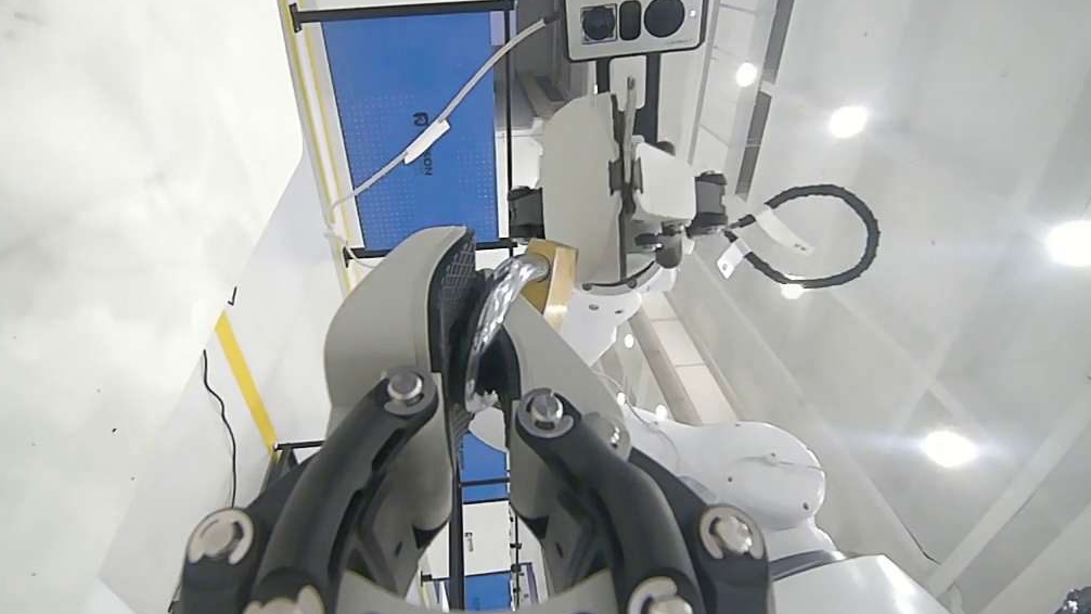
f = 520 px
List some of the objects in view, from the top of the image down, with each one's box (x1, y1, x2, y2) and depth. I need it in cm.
1. blue partition panel: [322, 12, 499, 248]; 295.4 cm
2. round ceiling light: [829, 105, 869, 139]; 430.2 cm
3. round ceiling light: [921, 428, 978, 469]; 383.3 cm

